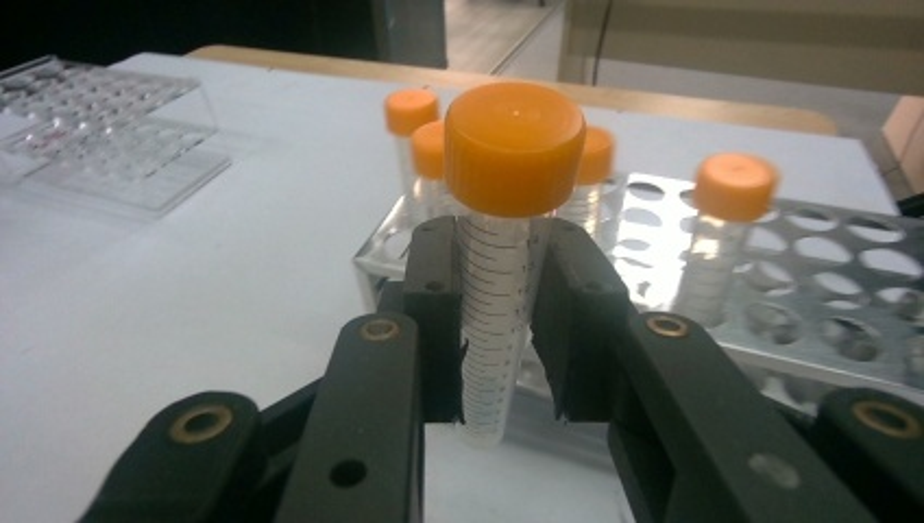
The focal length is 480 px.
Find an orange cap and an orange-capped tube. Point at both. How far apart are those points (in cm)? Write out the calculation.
Orange cap: at (515, 125), depth ≈ 5.9 cm
Orange-capped tube: at (735, 177), depth ≈ 12.9 cm
Offset in the image plane ≈ 6.9 cm
Depth offset = 12.9 - 5.9 = 7.0 cm
Straight-line distance = sqrt(offset in the image plane^2 + depth offset^2) = sqrt(6.9^2 + 7.0^2) = 9.8 cm
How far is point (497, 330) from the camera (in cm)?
8.9
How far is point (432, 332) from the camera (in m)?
0.077
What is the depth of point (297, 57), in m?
0.641
